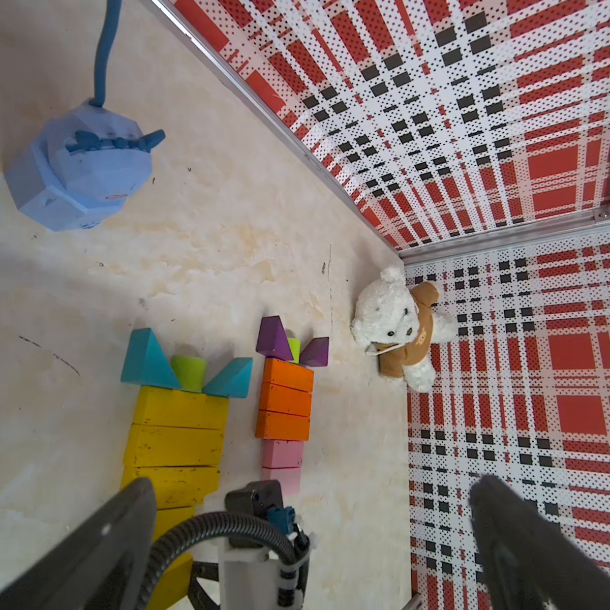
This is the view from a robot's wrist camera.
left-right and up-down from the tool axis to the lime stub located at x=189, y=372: Left: 12 centimetres, down: 11 centimetres.
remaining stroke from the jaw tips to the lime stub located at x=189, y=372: 20 centimetres.
